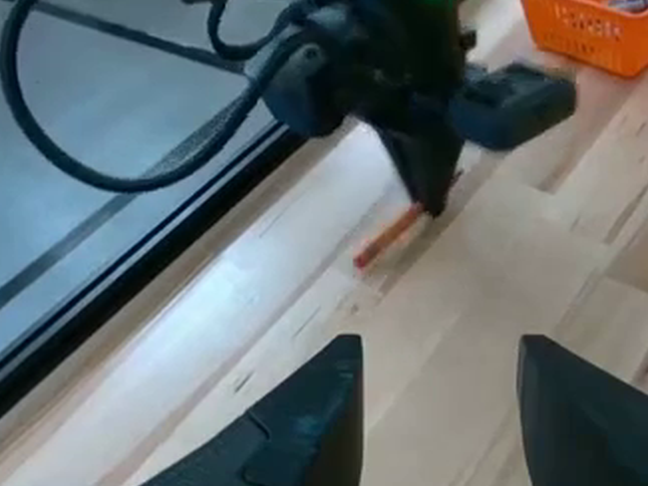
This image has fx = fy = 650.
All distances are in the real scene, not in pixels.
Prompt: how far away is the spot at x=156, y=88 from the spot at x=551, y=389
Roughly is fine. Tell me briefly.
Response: roughly 100 in

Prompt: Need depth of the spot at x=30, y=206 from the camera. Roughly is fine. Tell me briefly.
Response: Somewhere near 85 in.

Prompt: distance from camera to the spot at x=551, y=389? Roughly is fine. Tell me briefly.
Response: Somewhere near 3 in.

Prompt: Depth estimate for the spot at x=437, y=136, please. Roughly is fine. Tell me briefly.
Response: Depth: 13 in.

